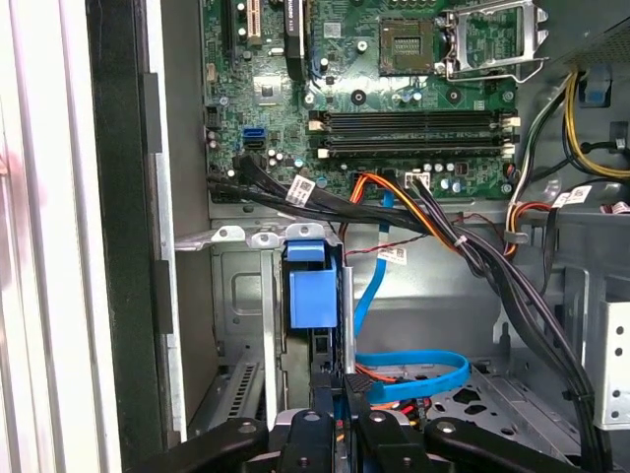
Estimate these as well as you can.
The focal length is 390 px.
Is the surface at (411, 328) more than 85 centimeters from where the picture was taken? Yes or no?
no
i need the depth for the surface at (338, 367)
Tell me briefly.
Approximately 19.1 centimeters.
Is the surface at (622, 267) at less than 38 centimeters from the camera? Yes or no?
yes
